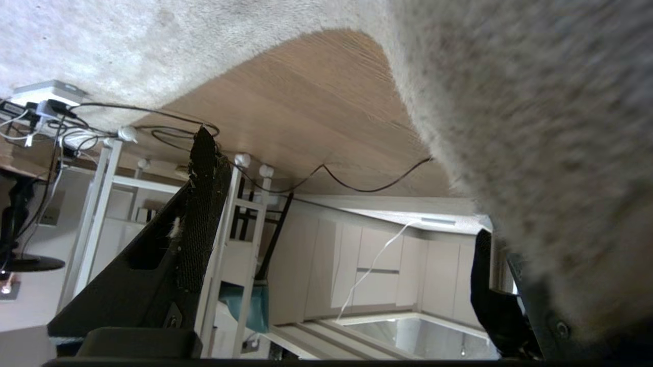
which farther point (211, 124) vs point (247, 176): point (247, 176)
point (247, 176) to point (211, 124) dist: 49.8 cm
